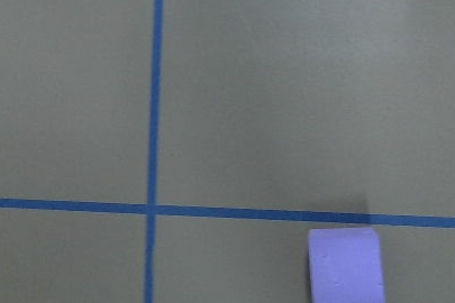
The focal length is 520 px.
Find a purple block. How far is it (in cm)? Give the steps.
Position in the image: (345, 256)
Edge pixels: (310, 268), (381, 265)
Size in pixels = √((381 − 310)² + (268 − 265)²) = 71 px
Actual size ≈ 6.0 cm
Depth = focal length × actual size ÷ size in pixels = 520 × 6.0 ÷ 71 = 43.9 cm
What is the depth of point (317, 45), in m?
0.518
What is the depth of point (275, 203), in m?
0.515
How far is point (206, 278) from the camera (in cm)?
51.0
